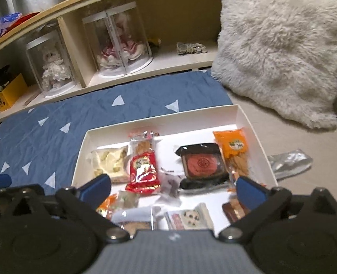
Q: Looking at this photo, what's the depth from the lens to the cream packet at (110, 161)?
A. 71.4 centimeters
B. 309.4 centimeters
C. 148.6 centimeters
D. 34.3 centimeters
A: D. 34.3 centimeters
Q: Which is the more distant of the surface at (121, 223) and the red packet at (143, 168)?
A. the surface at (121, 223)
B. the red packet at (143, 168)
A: B. the red packet at (143, 168)
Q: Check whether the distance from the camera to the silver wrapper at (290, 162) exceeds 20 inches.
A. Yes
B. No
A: B. No
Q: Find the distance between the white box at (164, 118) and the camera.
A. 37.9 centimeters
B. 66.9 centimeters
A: A. 37.9 centimeters
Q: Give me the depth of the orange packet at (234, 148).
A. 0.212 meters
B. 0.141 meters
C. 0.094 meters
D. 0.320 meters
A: D. 0.320 meters
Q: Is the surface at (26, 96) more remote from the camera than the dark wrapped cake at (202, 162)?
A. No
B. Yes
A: B. Yes
